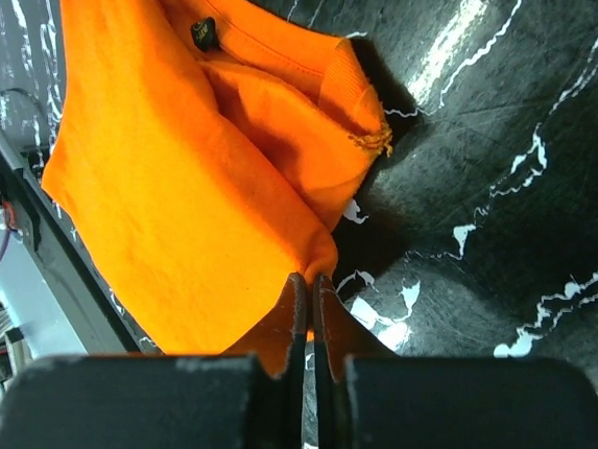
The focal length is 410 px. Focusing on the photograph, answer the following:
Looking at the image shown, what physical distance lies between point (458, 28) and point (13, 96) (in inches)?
17.90

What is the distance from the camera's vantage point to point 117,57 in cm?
19.3

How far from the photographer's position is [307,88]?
0.499 feet

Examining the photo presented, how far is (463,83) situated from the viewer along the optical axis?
120 mm

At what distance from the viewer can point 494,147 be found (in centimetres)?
11.9

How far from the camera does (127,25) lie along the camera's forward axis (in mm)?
176

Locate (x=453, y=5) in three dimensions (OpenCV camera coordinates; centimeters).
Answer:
(4.4, -6.3, 11.5)

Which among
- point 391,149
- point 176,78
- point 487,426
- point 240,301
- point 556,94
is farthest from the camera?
point 240,301

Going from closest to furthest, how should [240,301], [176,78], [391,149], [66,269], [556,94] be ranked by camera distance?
[556,94] → [391,149] → [176,78] → [240,301] → [66,269]

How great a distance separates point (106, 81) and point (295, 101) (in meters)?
0.121

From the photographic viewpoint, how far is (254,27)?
16.4 centimetres

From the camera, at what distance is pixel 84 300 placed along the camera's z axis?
461 mm

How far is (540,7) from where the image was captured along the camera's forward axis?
101 mm

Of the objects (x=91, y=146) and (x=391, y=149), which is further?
(x=91, y=146)

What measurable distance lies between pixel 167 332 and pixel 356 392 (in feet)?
0.812

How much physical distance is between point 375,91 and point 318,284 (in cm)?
6.9

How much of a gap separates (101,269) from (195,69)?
0.175 meters

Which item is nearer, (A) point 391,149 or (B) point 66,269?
(A) point 391,149

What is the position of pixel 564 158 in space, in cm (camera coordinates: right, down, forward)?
(7.2, -1.8, 10.7)

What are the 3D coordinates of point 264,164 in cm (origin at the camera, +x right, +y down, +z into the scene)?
(-1.3, -2.3, 16.1)

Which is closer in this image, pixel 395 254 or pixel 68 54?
pixel 395 254

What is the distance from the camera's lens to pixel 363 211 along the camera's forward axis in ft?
0.524

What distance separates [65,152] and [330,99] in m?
0.212
